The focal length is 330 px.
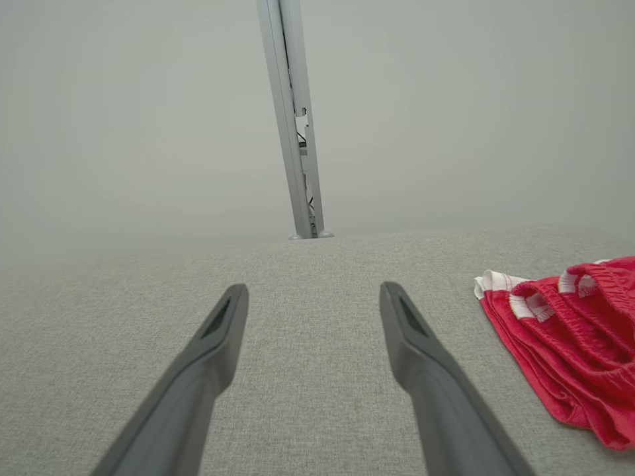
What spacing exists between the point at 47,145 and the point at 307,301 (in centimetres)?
73.4

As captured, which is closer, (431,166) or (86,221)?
(431,166)

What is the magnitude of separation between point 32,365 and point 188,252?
0.219m

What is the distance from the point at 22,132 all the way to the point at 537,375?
95.4cm

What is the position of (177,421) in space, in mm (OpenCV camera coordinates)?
(-27, 35, 58)

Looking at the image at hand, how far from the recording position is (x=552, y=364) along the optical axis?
0.199 m

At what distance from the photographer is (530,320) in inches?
9.33

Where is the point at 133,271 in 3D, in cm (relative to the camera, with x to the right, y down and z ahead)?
(-23.7, 4.3, 40.9)

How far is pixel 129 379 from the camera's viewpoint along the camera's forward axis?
236 millimetres

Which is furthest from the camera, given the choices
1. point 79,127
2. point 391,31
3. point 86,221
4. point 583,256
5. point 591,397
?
point 86,221

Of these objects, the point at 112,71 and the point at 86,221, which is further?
the point at 86,221

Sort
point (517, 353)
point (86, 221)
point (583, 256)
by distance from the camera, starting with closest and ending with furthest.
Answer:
point (517, 353)
point (583, 256)
point (86, 221)

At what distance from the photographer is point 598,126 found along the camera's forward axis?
615 mm

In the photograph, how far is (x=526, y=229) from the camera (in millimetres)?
427

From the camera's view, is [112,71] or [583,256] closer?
[583,256]

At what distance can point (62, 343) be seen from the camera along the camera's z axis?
0.283 m

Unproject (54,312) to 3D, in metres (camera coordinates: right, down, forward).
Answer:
(-0.283, 0.079, 0.333)

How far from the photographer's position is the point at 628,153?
62.7 centimetres

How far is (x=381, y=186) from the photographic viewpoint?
703mm

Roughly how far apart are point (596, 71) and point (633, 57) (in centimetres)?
5.9

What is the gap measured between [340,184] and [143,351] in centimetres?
53.2

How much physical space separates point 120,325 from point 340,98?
53.4cm

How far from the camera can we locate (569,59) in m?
0.575
